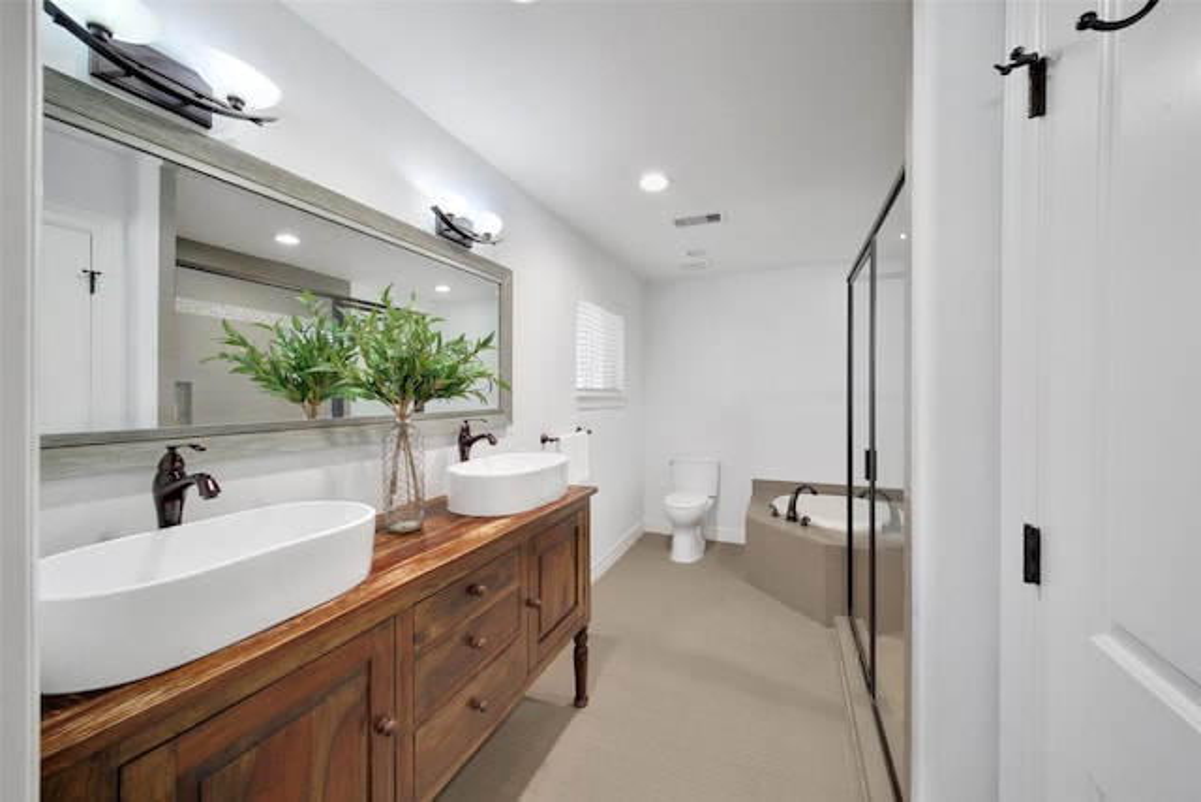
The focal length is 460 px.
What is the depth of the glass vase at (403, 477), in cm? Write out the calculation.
Opposite edges: (404, 421), (403, 533)
Physical span ≈ 34.8 cm
Apparent span = √((404 − 403)² + (533 − 421)²) = 112 px
Distance = focal length × physical span / apparent span = 460 × 34.8 / 112 = 142.9 cm
